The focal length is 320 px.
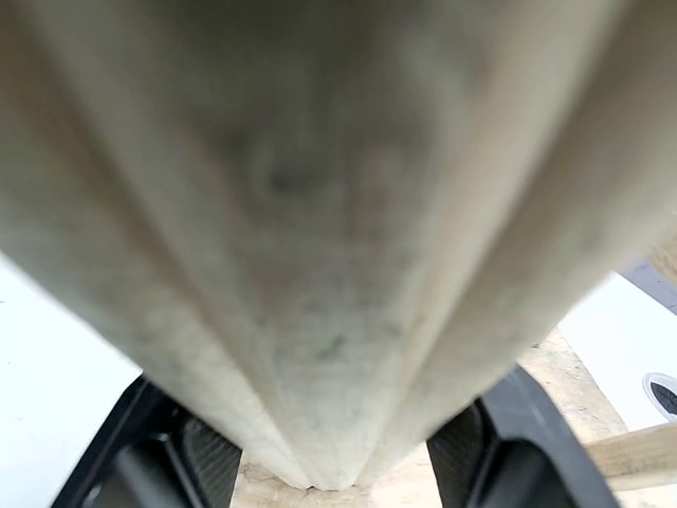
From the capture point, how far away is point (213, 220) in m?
0.036

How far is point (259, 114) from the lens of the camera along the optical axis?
3.0 cm

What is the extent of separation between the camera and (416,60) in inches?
1.11

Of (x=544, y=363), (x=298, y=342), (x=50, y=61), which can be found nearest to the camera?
(x=50, y=61)

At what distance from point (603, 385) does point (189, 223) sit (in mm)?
283

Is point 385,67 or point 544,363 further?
point 544,363

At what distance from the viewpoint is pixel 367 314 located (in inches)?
1.75

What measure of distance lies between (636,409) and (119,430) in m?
0.287

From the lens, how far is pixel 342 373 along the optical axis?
53 millimetres

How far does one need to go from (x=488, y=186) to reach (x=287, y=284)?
0.086 feet

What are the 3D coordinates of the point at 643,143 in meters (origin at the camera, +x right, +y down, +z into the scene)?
(0.032, -0.013, 0.033)

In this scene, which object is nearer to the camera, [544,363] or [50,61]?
[50,61]

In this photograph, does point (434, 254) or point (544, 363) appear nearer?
point (434, 254)

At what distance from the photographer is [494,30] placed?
0.027m

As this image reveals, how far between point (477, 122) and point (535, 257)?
0.020 meters

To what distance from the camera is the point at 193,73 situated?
0.028 meters

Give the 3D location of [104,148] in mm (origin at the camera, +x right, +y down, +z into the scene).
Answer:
(-23, -12, 32)

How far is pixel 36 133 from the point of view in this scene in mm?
30

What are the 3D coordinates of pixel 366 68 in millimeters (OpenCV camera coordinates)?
(3, -18, 28)

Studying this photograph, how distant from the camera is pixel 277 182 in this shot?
0.033 meters

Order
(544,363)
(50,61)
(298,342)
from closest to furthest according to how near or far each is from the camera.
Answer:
(50,61)
(298,342)
(544,363)

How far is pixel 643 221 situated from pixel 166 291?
60 mm
